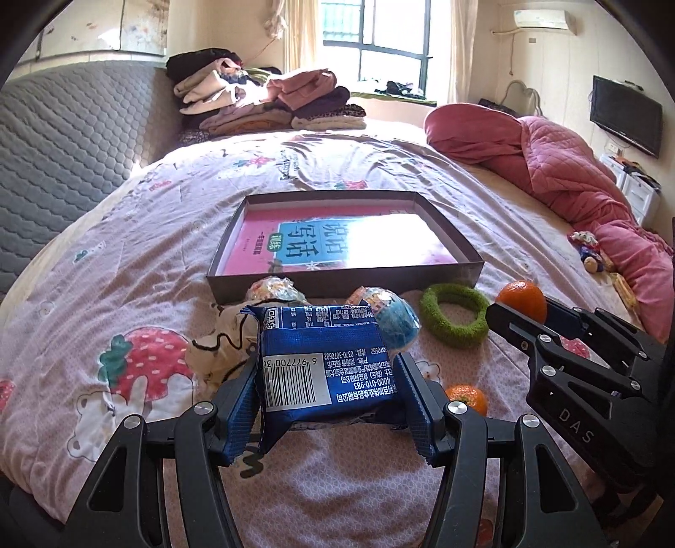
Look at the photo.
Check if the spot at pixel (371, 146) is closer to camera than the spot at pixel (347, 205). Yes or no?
no

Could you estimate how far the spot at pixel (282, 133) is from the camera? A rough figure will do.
0.87 meters

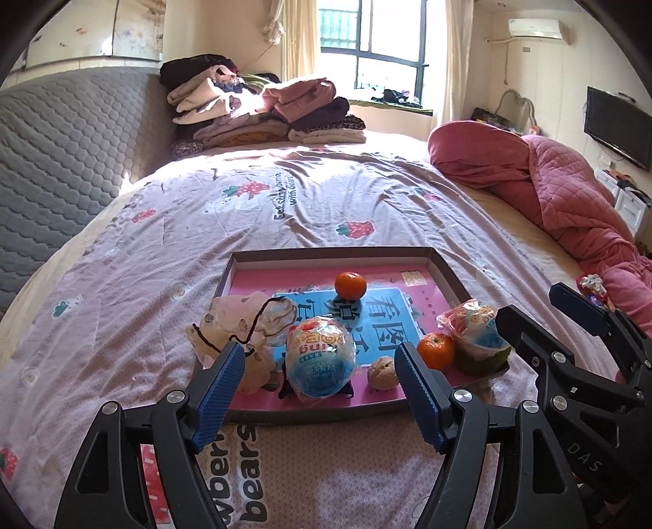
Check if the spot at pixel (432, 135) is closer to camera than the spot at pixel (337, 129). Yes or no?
yes

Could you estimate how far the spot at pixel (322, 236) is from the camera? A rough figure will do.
0.43 meters

